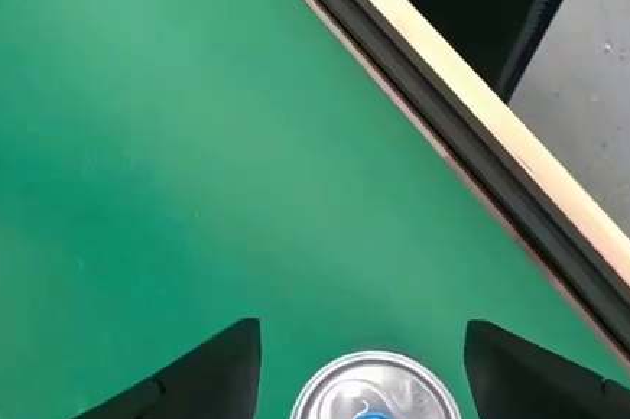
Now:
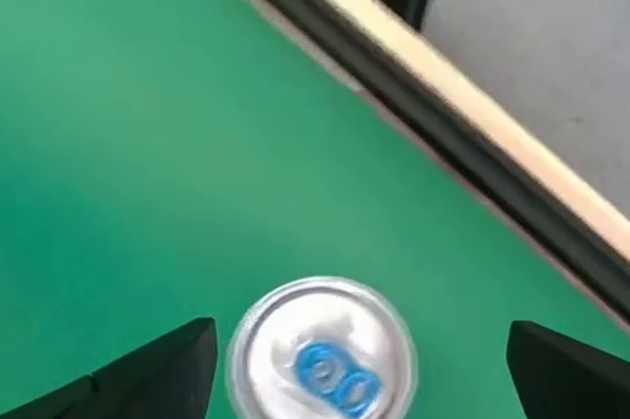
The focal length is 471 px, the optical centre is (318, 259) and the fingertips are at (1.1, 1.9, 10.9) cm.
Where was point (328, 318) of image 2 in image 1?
[384, 391]
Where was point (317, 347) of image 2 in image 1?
[371, 418]
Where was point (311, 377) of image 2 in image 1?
out of view
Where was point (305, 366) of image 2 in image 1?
out of view
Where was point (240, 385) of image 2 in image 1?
out of view
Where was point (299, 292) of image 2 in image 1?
[358, 363]
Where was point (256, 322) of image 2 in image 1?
[315, 388]
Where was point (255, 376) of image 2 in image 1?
out of view
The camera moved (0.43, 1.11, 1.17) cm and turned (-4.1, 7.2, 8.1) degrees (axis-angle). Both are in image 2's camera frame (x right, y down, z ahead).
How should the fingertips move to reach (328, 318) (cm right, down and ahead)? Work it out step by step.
In image 1: (384, 391)
Lens distortion: small
With the camera's turn undone = (384, 391) rotated by (4.1, -7.2, -8.1) degrees = (339, 348)
Parallax in y = 348 − 318 = 30 px
Pixels from centre = 348 − 259 = 89 px
Depth = (focal length × move down − pixels from centre × move ahead) / parallax = (471 × 1.11 − 89 × 1.17) / 30 = (522.81 − 104.13) / 30 = 418.68 / 30 = 14.0 cm
Right of the camera = (x − centre x) × depth / focal length = (328 − 318) × 14.0 / 471 = 0.3 cm
Down from the camera = (y − centre y) × depth / focal length = (318 − 259) × 14.0 / 471 = 1.8 cm
From the fingertips = (right, down, depth) − fingertips = (0.3, 1.8, 14.0) − (1.1, 1.9, 10.9) = (-0.8, -0.1, 3.1) cm
Is that point where the fingertips would close? no
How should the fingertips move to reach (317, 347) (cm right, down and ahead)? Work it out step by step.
In image 1: (371, 418)
Lens distortion: small
With the camera's turn undone = (371, 418) rotated by (4.1, -7.2, -8.1) degrees = (330, 376)
Parallax in y = 376 − 347 = 29 px
Pixels from centre = 376 − 259 = 117 px
Depth = (focal length × move down − pixels from centre × move ahead) / parallax = (471 × 1.11 − 117 × 1.17) / 29 = (522.81 − 136.89) / 29 = 385.92 / 29 = 13.3 cm
Right of the camera = (x − centre x) × depth / focal length = (317 − 318) × 13.3 / 471 = 0.0 cm
Down from the camera = (y − centre y) × depth / focal length = (347 − 259) × 13.3 / 471 = 2.5 cm
From the fingertips = (right, down, depth) − fingertips = (0.0, 2.5, 13.3) − (1.1, 1.9, 10.9) = (-1.1, 0.6, 2.4) cm
Is that point where the fingertips would close? no
